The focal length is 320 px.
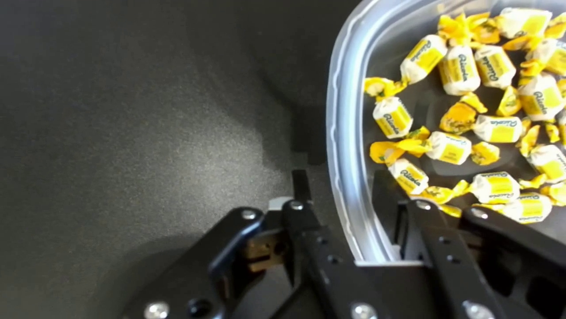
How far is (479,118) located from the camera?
198 mm

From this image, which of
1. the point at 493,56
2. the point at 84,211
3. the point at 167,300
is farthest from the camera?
the point at 84,211

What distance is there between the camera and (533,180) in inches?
8.05

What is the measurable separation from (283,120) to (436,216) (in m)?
0.115

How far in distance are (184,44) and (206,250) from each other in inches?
5.72

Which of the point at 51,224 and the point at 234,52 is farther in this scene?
the point at 51,224

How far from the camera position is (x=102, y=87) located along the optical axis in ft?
0.677

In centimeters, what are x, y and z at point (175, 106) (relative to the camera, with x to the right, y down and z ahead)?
(-7.0, -3.4, 20.8)

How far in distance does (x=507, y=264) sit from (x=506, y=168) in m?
0.126

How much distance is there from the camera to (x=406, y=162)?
201 millimetres

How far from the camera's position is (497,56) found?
0.630ft

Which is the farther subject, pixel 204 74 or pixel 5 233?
pixel 5 233

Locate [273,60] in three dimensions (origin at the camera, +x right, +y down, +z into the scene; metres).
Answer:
(-0.007, -0.062, 0.200)

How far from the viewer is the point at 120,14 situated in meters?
0.196

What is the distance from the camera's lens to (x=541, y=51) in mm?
191

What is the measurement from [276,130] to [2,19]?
180 mm

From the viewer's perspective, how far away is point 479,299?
7.2 centimetres
